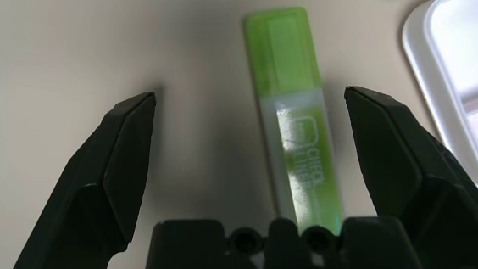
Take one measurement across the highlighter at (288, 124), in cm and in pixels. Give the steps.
Physical span ≈ 2.7 cm
Endpoints: (262, 129), (327, 117)
Span in pixels = √((327 − 262)² + (129 − 117)²) = 66 px
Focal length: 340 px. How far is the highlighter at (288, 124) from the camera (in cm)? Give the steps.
Distance = focal length × physical span / span in pixels = 340 × 2.7 / 66 = 13.9 cm
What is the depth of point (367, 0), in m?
0.14
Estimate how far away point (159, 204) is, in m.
0.14
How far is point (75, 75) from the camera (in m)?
0.14
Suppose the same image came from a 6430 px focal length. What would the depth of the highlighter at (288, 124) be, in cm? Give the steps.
Distance = focal length × physical span / span in pixels = 6430 × 2.7 / 66 = 263.0 cm
